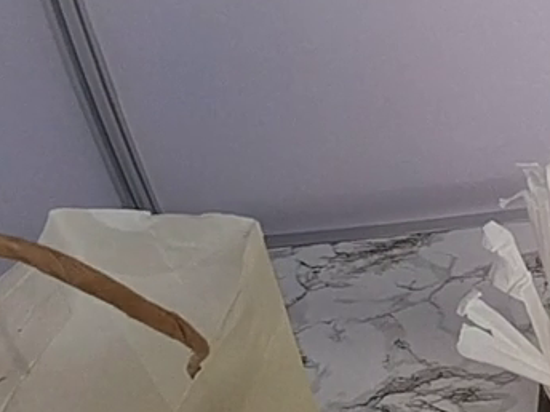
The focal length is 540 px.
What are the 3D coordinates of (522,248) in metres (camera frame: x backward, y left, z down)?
(-0.520, -0.256, 0.045)

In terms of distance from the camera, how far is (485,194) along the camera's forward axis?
1.909ft

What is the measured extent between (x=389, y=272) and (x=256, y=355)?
36.3 cm

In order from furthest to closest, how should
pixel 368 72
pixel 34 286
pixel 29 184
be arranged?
pixel 368 72
pixel 29 184
pixel 34 286

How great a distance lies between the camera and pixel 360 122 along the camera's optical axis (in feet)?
1.81

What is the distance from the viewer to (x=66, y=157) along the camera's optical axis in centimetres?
54.0

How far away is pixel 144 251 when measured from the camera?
228mm

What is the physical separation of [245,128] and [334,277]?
183 millimetres

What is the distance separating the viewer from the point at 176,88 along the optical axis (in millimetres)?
556

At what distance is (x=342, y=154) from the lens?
577mm

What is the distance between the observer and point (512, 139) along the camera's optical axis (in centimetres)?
53.7

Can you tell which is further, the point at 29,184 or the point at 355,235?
the point at 355,235

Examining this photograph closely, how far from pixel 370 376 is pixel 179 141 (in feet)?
1.06

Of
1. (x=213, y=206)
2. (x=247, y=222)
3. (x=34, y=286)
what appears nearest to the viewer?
(x=247, y=222)

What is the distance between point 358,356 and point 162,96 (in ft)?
1.09

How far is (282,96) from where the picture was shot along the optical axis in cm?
54.6

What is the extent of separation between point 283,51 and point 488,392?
1.205ft

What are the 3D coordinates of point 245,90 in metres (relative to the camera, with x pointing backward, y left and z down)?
(-0.547, 0.031, -0.119)

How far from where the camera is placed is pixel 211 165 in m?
0.61

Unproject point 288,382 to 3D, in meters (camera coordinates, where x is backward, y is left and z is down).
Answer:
(-0.235, -0.005, 0.079)

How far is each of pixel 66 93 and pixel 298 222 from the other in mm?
304

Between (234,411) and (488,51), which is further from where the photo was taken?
(488,51)

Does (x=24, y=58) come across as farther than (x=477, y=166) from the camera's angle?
No
